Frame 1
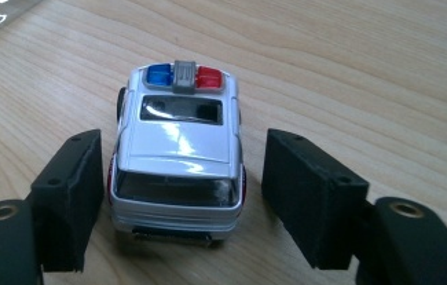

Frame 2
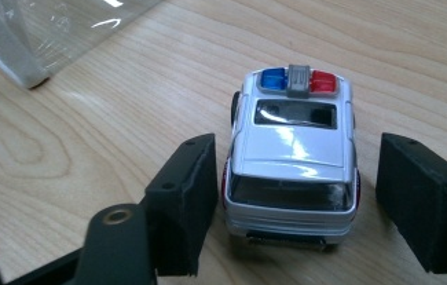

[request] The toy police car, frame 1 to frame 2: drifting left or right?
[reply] right
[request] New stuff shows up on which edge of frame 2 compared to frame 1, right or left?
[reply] left
